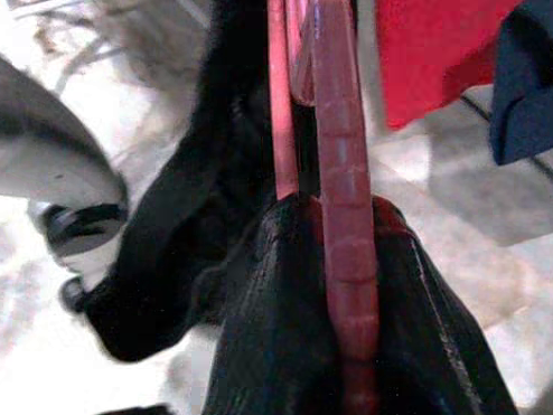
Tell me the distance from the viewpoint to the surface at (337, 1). Depth: 3 inches.
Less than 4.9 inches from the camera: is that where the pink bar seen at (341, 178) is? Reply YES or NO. YES
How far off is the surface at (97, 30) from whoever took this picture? Close to 40 inches.
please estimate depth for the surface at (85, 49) Approximately 39 inches.
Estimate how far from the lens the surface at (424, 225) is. Maybe 34 inches.
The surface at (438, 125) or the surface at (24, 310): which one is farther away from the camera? The surface at (438, 125) is the more distant one.
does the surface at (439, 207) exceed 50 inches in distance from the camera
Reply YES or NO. NO
